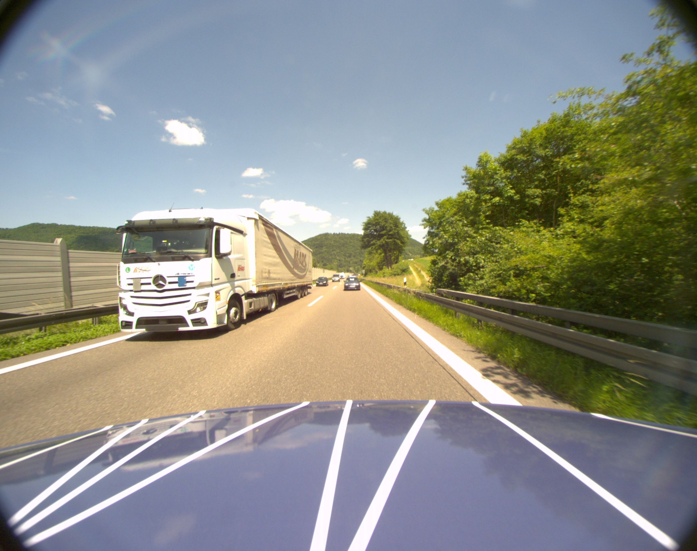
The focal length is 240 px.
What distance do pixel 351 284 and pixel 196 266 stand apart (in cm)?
2048

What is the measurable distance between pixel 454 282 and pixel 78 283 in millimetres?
14164

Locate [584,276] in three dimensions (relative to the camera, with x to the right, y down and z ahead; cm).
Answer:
(430, -2, 449)

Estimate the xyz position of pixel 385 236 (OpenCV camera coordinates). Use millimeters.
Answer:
(7739, -8954, 53053)

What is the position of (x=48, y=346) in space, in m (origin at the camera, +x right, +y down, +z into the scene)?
(-7.23, 1.64, 5.87)

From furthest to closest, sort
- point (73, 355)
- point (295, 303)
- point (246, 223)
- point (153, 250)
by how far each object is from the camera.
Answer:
point (295, 303)
point (246, 223)
point (153, 250)
point (73, 355)

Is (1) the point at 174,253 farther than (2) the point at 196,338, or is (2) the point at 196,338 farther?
(1) the point at 174,253

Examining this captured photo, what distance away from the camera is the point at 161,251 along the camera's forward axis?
7.56 meters

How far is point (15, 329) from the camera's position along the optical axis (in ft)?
18.1

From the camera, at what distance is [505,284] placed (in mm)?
6481

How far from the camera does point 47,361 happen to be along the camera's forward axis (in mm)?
5322

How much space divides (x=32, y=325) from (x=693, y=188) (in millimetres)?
11943

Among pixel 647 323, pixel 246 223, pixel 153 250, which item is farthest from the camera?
pixel 246 223

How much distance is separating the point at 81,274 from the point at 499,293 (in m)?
13.7

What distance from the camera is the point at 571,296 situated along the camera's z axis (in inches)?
177

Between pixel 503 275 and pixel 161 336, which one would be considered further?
pixel 503 275

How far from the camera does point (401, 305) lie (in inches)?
474

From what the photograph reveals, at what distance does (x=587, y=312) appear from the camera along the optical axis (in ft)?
14.7

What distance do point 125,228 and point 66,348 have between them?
3.29 metres

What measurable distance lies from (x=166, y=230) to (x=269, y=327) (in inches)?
160

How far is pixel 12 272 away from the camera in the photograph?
6.96 m

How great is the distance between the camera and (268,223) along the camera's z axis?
10431 mm
